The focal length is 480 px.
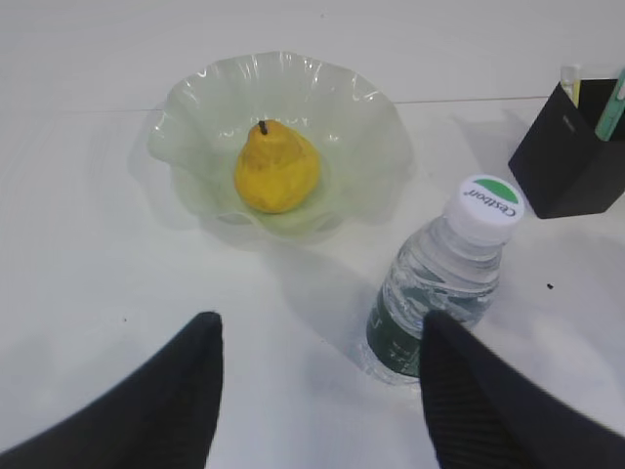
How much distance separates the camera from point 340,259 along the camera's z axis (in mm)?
400

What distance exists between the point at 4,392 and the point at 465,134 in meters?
0.46

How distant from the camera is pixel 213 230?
0.41m

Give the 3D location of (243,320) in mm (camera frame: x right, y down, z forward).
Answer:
(-52, 77, 360)

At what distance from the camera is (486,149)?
0.50 m

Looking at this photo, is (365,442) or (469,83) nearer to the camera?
(365,442)

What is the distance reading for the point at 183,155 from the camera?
40.5 centimetres

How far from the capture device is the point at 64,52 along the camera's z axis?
52.4 cm

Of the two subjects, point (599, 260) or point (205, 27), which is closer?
point (599, 260)

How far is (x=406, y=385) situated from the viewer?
342 mm

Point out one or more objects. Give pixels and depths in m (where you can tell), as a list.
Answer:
- water bottle [439,283]
- yellow pear [276,167]: 0.372 m
- pale green plate [361,116]: 0.455 m
- black pen holder [570,155]: 0.402 m

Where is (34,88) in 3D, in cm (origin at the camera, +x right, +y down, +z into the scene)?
(-27.9, -13.0, 48.6)

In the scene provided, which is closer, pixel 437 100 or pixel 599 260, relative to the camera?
pixel 599 260

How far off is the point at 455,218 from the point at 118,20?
0.51m

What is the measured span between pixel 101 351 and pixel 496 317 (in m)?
0.30

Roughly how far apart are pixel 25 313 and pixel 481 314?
31.0cm

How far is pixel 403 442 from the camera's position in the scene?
0.32 meters

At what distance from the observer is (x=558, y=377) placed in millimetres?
359
